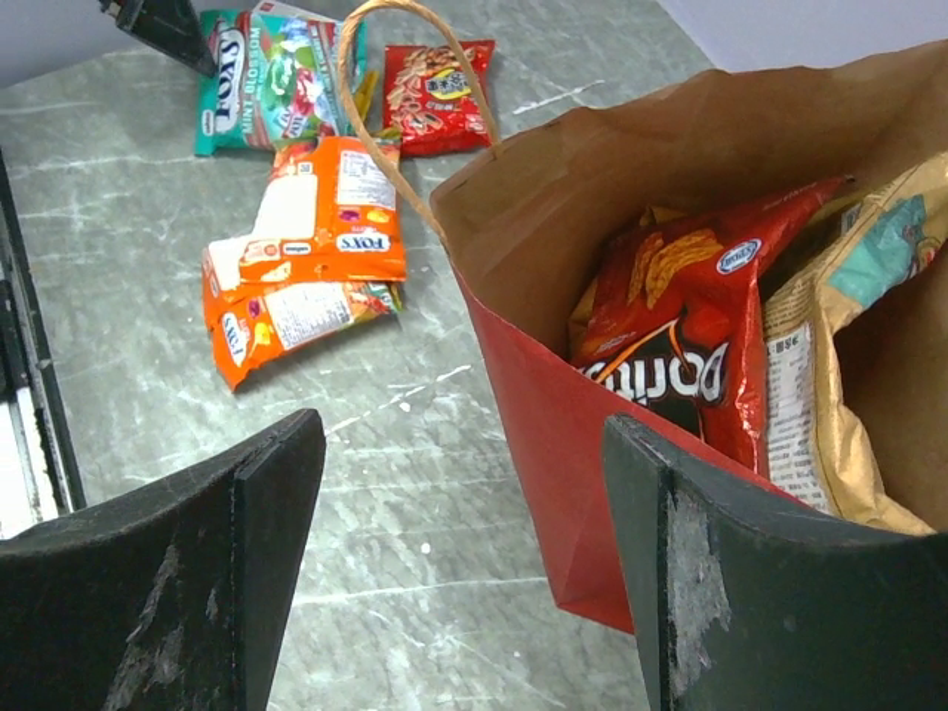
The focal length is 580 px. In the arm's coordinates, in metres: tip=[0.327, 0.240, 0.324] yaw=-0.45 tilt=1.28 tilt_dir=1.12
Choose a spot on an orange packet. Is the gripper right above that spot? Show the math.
Orange packet: pixel (328, 218)
Going straight down, the gripper lands at: (483, 533)
Offset right in the picture ≈ -0.129 m
Offset up in the picture ≈ 0.243 m
Picture right, in the arm's axes = (cos(yaw), sin(yaw)) = (cos(-0.45), sin(-0.45)) = (0.900, -0.435)
Picture up, in the arm's axes = (-sin(yaw), cos(yaw)) = (0.435, 0.900)
Move = offset right * picture right + offset up * picture up = -0.129 * (0.900, -0.435) + 0.243 * (0.435, 0.900) = (-0.010, 0.275) m
New position = tip + move = (0.327, 0.240) + (-0.010, 0.275) = (0.317, 0.515) m
Length of the move = sqrt((-0.010)^2 + 0.275^2) = 0.275 m
Lined up (within 0.02 m)? 0.275 >= 0.02, so no
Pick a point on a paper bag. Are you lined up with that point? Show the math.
Paper bag: pixel (525, 218)
Going straight down, the gripper lands at: (483, 533)
Offset right in the picture ≈ 0.025 m
Offset up in the picture ≈ 0.163 m
Picture right, in the arm's axes = (cos(yaw), sin(yaw)) = (cos(-0.45), sin(-0.45)) = (0.900, -0.435)
Picture up, in the arm's axes = (-sin(yaw), cos(yaw)) = (0.435, 0.900)
Move = offset right * picture right + offset up * picture up = 0.025 * (0.900, -0.435) + 0.163 * (0.435, 0.900) = (0.093, 0.136) m
New position = tip + move = (0.327, 0.240) + (0.093, 0.136) = (0.420, 0.376) m
Length of the move = sqrt(0.093^2 + 0.136^2) = 0.165 m
Lined up (within 0.02 m)? 0.165 >= 0.02, so no
